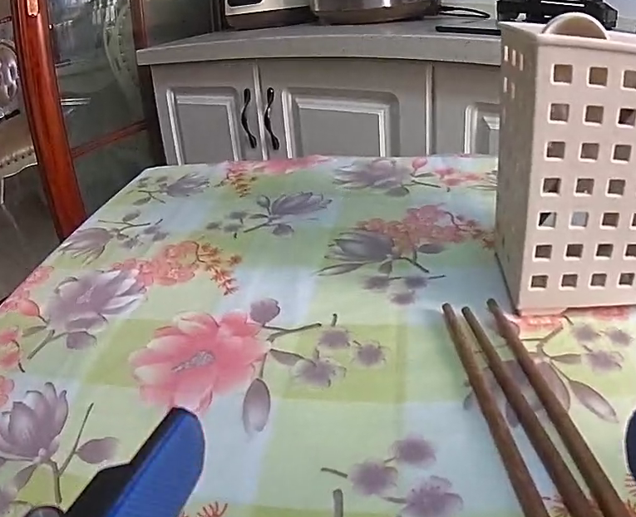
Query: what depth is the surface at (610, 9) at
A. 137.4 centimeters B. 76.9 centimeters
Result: B.
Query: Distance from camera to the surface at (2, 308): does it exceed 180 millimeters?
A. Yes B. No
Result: A.
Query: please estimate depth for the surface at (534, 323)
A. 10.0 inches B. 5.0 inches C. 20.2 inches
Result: A.
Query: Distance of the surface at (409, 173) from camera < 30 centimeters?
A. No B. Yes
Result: A.
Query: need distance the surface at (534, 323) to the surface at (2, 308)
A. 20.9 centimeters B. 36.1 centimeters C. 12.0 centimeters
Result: B.
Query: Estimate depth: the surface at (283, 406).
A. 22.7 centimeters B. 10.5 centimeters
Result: A.
